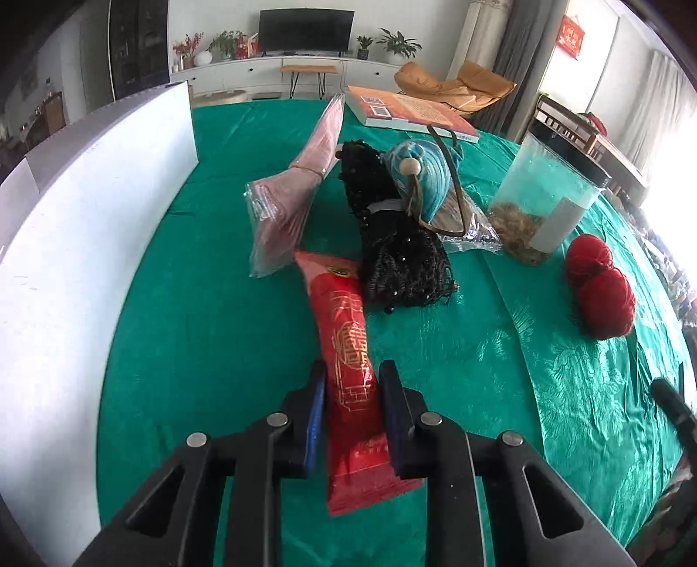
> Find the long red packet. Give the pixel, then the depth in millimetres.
348,349, 110 millimetres
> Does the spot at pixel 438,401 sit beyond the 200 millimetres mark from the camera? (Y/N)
N
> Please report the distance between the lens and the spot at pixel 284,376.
129 millimetres
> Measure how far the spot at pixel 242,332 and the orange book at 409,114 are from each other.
383 millimetres
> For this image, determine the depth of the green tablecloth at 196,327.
134 millimetres
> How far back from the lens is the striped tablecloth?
This photo doesn't show any striped tablecloth.
